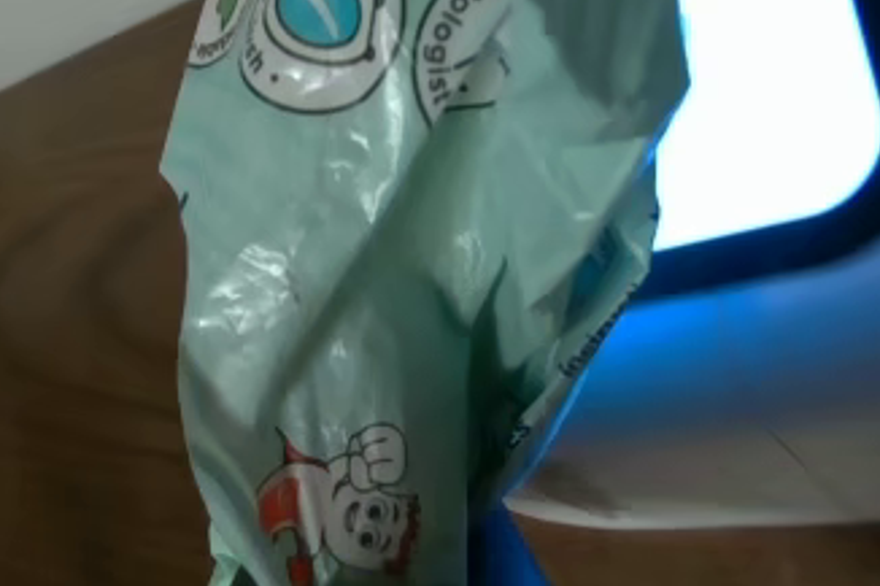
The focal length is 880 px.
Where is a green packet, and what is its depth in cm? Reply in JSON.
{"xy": [435, 82], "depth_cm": 7.1}
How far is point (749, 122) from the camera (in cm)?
9.6
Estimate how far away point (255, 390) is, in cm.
7.2
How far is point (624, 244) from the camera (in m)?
0.08
